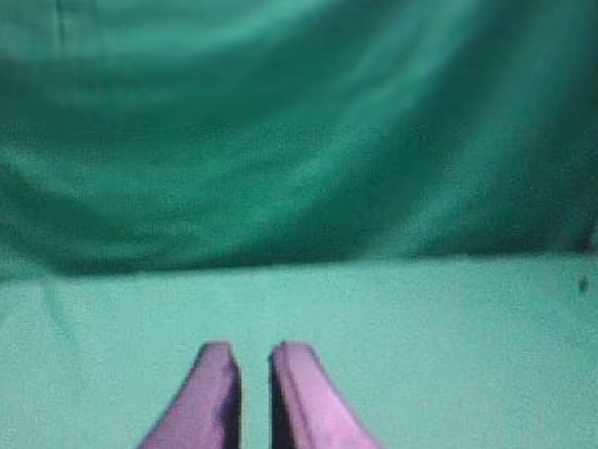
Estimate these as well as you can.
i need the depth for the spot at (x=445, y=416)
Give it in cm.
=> 51.5 cm
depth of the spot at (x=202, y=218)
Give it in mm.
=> 781 mm
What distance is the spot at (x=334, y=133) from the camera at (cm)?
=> 74.9 cm
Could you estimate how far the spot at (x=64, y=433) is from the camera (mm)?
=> 523 mm
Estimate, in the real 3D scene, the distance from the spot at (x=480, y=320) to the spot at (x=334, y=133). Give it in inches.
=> 8.9 in
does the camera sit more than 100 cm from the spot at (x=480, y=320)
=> no
